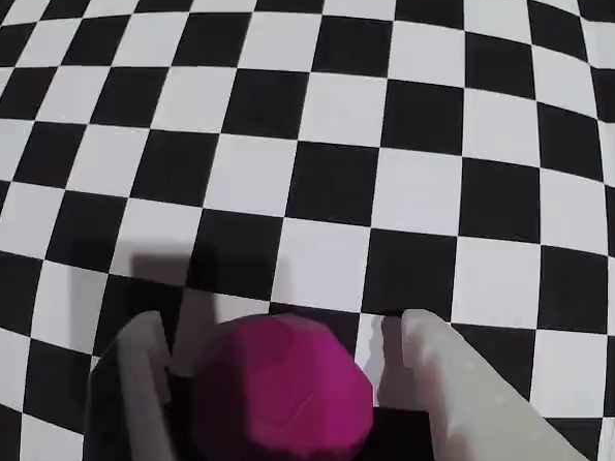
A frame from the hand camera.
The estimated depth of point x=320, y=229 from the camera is 130 millimeters.
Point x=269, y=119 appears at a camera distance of 140 millimeters.
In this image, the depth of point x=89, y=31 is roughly 157 millimeters.
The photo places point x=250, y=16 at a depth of 152 millimeters.
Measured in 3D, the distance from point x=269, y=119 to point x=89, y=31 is 73 millimeters.
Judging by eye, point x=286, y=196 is 133 millimeters from the camera.
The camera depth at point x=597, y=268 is 122 millimeters.
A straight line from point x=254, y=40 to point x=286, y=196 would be 48 millimeters long.
